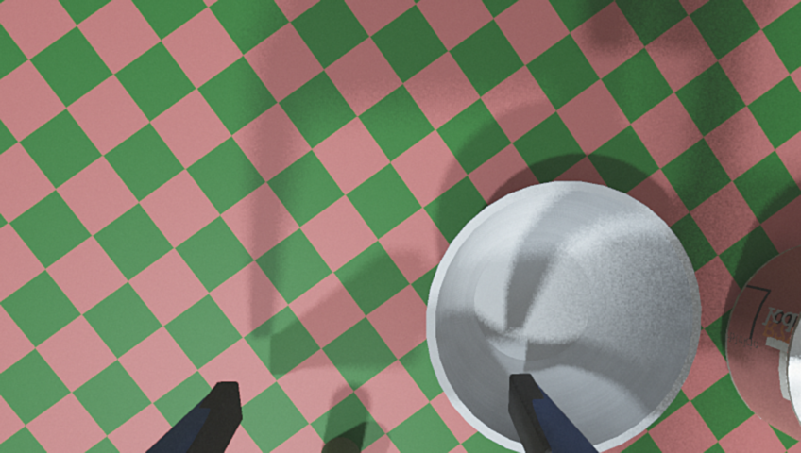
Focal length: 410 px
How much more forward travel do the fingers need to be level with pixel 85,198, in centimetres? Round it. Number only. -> 3
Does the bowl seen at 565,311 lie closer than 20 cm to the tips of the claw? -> yep
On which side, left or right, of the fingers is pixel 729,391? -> right
